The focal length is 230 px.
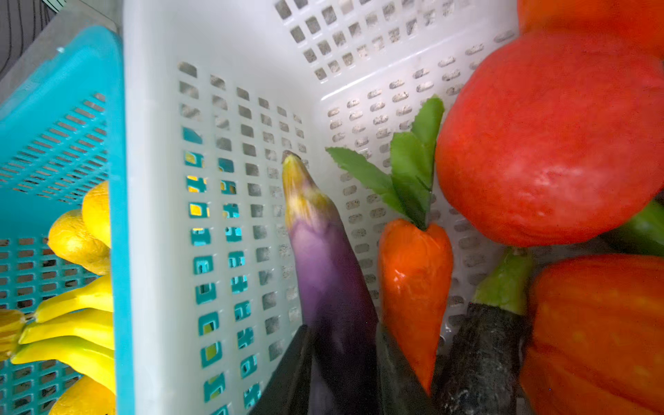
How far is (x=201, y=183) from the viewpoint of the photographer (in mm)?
98

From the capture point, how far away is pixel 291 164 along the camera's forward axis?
0.097 metres

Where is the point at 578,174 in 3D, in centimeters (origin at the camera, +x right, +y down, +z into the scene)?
(7.0, -0.8, 6.9)

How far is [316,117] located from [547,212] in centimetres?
14.3

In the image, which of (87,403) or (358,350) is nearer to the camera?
(358,350)

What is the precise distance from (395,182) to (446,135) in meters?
0.031

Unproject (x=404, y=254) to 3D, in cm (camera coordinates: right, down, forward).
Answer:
(2.8, 2.1, 10.2)

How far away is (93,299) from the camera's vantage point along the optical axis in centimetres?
18.2

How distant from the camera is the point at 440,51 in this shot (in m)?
0.147

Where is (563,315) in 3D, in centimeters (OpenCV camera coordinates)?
(6.9, 3.3, 7.3)

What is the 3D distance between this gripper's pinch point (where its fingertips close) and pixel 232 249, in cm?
5.7

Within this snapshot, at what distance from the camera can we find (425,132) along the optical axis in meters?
0.115

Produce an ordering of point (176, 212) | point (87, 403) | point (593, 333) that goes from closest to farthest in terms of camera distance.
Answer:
point (593, 333) → point (176, 212) → point (87, 403)

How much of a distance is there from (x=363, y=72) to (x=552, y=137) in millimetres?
120

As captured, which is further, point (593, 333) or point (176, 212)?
point (176, 212)

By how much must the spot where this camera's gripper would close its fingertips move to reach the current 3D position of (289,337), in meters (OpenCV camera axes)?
(-0.024, 0.012, 0.022)

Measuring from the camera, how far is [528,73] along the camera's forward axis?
0.077m

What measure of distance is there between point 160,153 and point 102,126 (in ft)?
0.365

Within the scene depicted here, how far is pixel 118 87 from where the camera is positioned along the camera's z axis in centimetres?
9.5

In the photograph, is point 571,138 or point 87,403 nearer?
point 571,138

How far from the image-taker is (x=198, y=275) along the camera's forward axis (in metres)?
0.089

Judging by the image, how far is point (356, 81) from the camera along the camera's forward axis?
0.163 m

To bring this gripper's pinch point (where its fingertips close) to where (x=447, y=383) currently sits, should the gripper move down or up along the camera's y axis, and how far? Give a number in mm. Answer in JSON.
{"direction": "down", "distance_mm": 29}

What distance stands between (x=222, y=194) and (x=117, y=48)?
2.82 inches

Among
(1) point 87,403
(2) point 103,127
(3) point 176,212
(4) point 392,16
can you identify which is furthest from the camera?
(1) point 87,403

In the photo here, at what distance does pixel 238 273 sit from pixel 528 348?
11.5 cm

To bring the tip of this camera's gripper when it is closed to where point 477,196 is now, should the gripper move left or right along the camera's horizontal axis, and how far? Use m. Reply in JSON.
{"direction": "right", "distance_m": 0.052}
